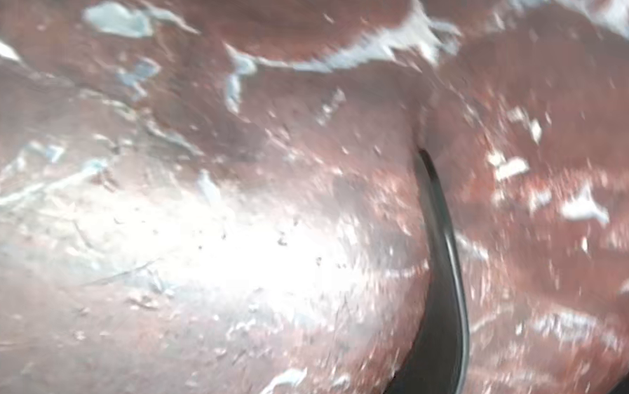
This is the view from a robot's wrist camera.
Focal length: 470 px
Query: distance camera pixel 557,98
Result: 14.2 centimeters
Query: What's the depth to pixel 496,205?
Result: 15.7 centimeters
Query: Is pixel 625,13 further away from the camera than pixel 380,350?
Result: No
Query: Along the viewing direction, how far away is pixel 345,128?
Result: 13.9 centimeters
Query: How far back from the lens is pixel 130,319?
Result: 15.5 centimeters
